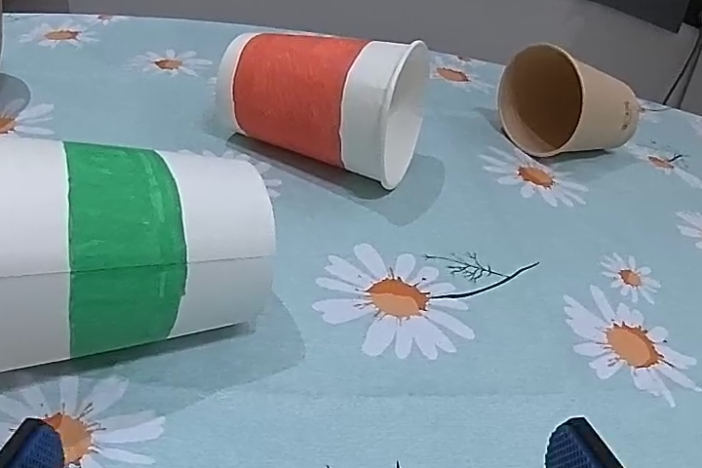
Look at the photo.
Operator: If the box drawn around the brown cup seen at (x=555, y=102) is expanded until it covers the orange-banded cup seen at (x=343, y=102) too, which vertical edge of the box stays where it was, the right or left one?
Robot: Right
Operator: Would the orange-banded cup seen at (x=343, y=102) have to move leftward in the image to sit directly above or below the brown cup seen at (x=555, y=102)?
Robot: No
